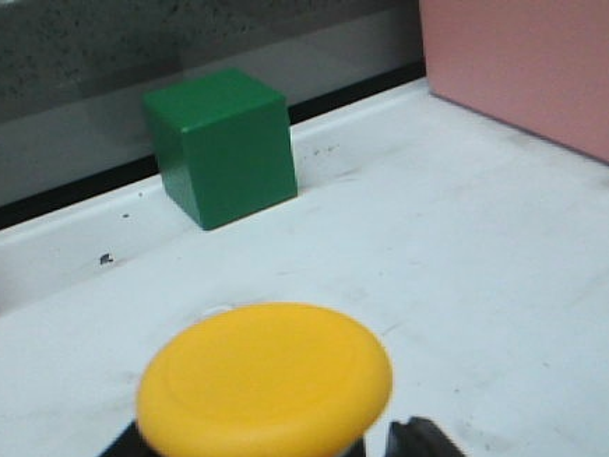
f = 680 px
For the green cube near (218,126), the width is 6.3 cm.
